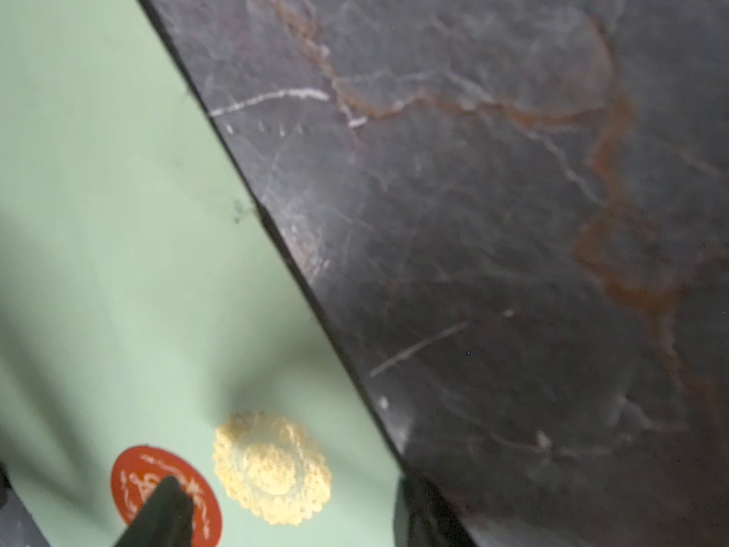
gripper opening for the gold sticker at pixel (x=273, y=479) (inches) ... 1.0
